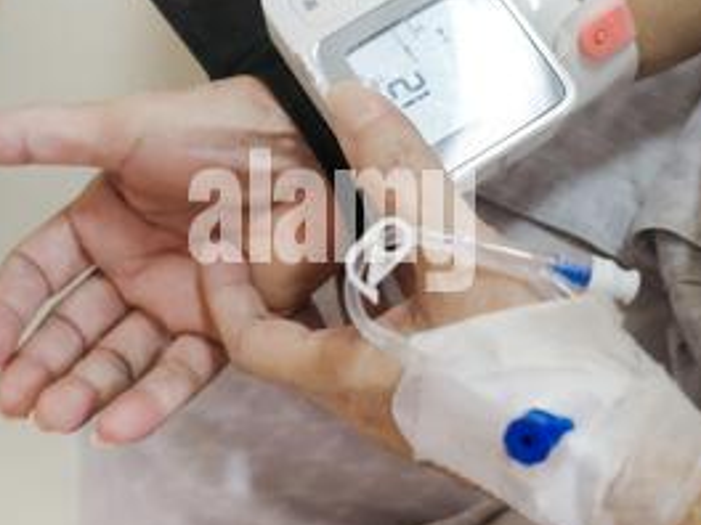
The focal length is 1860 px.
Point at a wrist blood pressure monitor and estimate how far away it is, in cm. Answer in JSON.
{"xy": [386, 6], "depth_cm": 53.7}
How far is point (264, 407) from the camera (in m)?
0.617
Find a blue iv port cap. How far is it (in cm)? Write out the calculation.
Position in the image: (535, 436)
Edges: (508, 454), (566, 417)
Size in pixels = √((566 − 508)² + (454 − 417)²) = 69 px
True size ≈ 1.7 cm
Depth = focal length × true size ÷ size in pixels = 1860 × 1.7 ÷ 69 = 45.8 cm
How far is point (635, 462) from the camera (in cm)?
45.1
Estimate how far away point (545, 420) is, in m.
0.448
